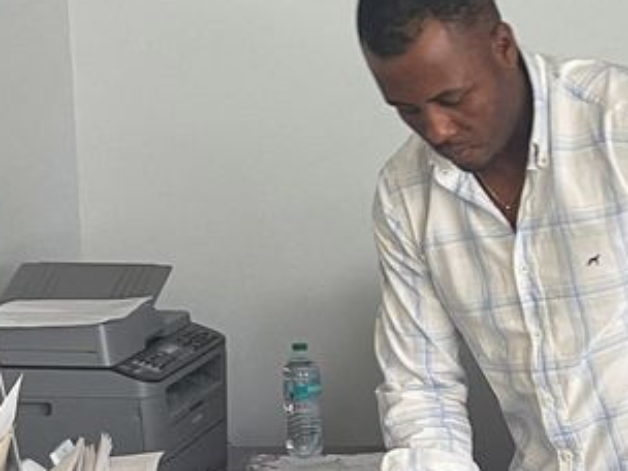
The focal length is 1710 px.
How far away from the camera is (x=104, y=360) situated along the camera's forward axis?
254cm

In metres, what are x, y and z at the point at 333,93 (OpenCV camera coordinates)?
(0.04, -0.27, 3.32)

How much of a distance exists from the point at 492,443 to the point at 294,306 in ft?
1.57

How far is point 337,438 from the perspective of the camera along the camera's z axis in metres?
3.45

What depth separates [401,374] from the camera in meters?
2.18

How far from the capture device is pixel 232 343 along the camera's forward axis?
343 cm

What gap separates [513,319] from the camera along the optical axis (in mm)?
2106

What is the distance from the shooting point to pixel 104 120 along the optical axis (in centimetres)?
340

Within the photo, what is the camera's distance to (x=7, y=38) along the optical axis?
3.06 meters

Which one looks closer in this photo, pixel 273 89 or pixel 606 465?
pixel 606 465

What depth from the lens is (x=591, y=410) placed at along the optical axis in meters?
2.09

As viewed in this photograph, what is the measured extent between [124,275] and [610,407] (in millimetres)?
1055

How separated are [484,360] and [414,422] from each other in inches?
5.0

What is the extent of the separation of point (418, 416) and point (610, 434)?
24cm

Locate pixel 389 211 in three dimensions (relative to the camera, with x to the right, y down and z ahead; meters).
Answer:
(0.10, -0.03, 2.17)

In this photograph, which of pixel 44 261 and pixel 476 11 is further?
pixel 44 261

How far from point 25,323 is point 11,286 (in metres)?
0.30

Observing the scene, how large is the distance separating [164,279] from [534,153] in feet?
3.20

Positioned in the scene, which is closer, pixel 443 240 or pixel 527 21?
pixel 443 240

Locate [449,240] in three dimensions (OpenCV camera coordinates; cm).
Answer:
(17, 1, 213)

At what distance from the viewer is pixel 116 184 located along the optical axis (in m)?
3.42
